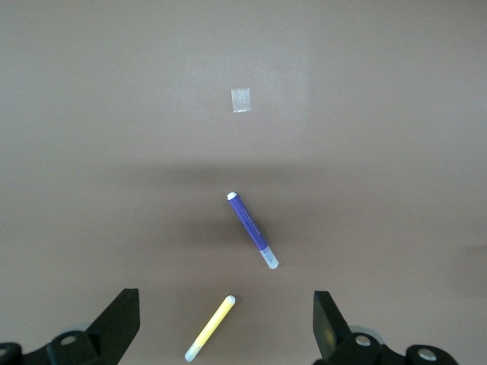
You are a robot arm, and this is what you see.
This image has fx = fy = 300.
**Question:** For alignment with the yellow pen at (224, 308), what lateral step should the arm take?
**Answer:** My estimate is 0.9 inches left.

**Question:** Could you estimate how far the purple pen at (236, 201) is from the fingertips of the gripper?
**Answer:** The gap is 10.4 inches.

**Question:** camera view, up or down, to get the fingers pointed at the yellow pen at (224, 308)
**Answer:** In the picture, down.

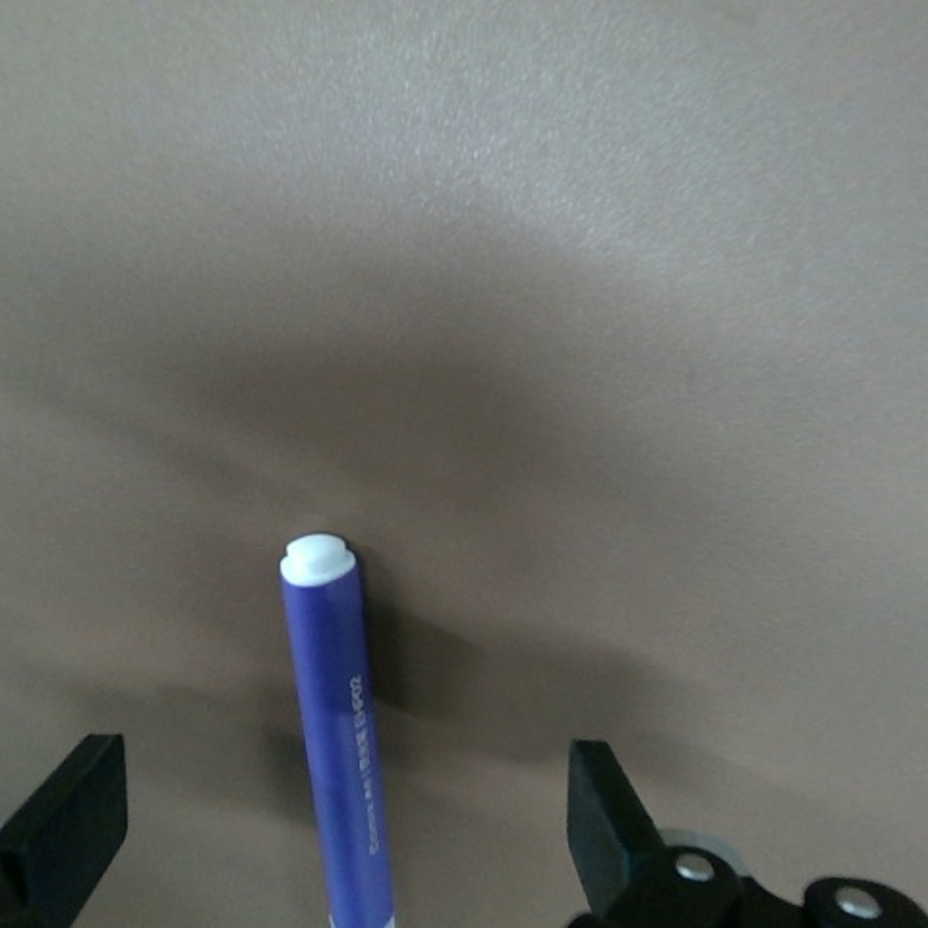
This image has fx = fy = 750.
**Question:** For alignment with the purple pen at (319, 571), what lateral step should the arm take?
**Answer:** My estimate is 0.2 inches left.

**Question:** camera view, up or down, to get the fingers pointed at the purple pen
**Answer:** In the picture, up.

